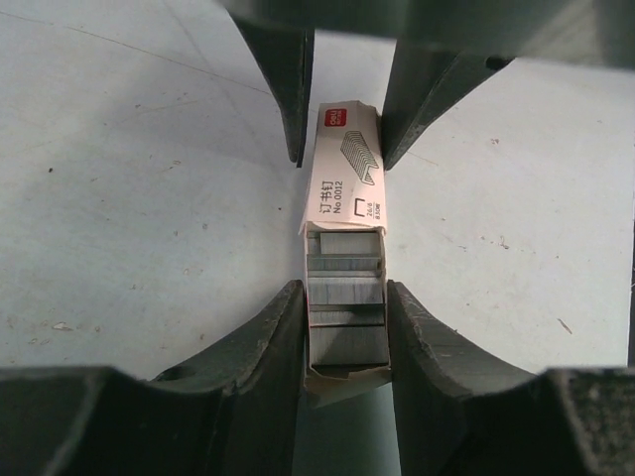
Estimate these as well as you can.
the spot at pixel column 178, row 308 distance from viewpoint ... 15 cm
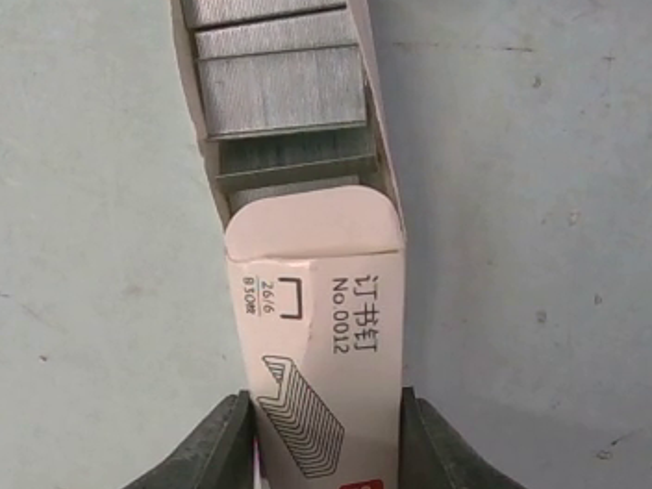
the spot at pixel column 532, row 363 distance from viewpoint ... 15 cm
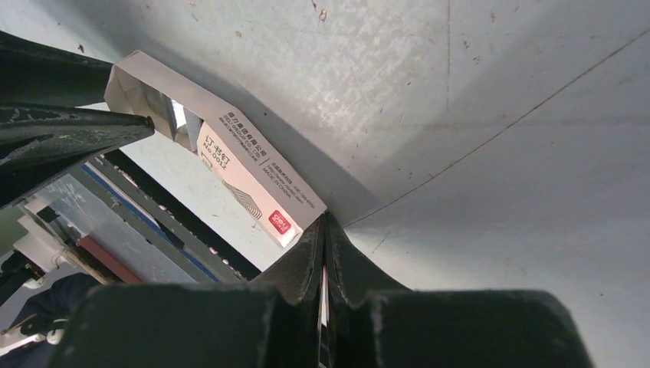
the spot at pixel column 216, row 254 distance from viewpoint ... 27 cm
